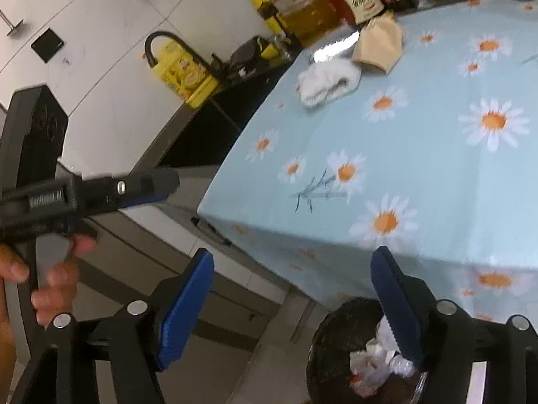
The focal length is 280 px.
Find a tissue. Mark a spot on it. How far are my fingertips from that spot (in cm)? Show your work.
Where the fingertips would meet: pixel (291, 260), depth: about 12.9 cm
Tissue: pixel (327, 82), depth: about 33.2 cm
Ahead = object depth - fingertip depth = 33.2 - 12.9 = 20.3 cm
Right of the fingertips: about 4.7 cm
Down from the fingertips: about -16.3 cm
Straight-line distance = sqrt(ahead^2 + right^2 + down^2) = sqrt(20.3^2 + 4.7^2 + (-16.3)^2) = 26.5 cm
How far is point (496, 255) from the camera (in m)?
0.14
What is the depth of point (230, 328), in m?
1.05
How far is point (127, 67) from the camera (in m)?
0.73
